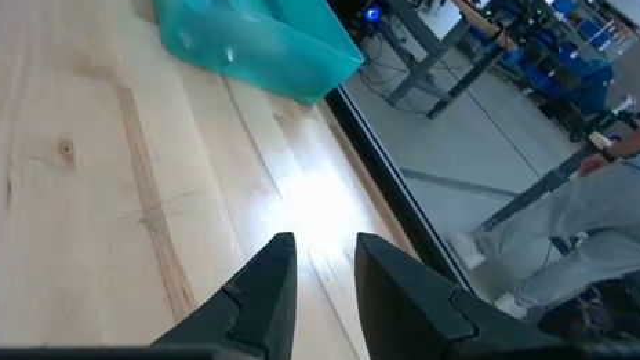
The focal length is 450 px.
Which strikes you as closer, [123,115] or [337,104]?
[123,115]

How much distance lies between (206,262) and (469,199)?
9.371 ft

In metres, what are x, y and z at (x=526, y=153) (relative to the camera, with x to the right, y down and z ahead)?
(1.927, -0.247, 4.339)

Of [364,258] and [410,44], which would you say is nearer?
[364,258]

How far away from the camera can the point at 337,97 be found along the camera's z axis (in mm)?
479

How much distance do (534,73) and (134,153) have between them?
528.1 centimetres

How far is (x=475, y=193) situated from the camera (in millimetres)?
3061

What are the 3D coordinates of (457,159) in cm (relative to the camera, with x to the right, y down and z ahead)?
(97.2, -14.9, 327.5)

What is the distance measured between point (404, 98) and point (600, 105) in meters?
2.548

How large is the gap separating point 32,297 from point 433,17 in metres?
3.522

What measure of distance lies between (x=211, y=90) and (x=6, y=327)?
0.239 meters

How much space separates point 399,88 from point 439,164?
25.55 inches

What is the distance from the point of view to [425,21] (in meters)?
3.316

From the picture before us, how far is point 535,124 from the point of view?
4.953 metres

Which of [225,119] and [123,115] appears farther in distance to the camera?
[225,119]

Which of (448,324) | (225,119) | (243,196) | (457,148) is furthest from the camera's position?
(457,148)

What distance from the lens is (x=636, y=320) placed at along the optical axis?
2037 millimetres

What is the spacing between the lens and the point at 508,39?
316.5 centimetres

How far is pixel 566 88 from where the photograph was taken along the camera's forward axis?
475.6 cm

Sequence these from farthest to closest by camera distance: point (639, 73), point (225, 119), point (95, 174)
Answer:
point (639, 73), point (225, 119), point (95, 174)

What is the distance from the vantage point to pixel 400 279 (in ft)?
0.269

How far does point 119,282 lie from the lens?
0.202 meters

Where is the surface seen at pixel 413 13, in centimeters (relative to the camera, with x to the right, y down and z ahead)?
(65.2, -118.1, 321.5)
